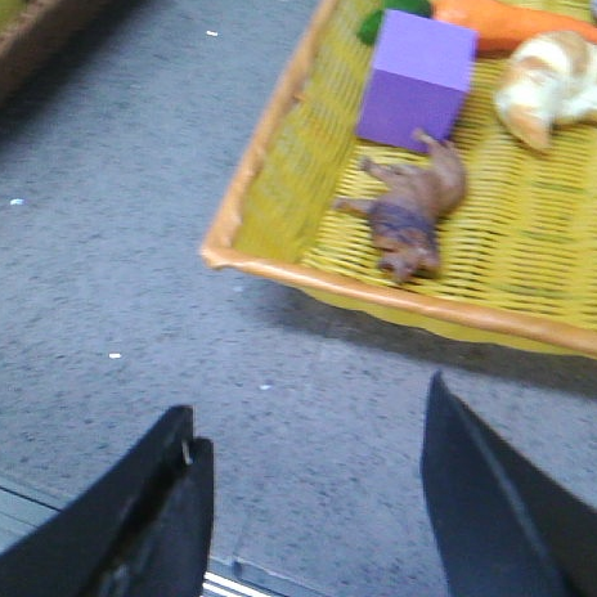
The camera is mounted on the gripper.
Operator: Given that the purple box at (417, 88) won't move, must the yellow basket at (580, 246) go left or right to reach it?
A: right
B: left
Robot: B
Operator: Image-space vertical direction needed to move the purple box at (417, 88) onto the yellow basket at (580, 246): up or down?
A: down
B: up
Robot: A
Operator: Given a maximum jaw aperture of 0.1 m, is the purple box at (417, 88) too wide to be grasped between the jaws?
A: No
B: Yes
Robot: A
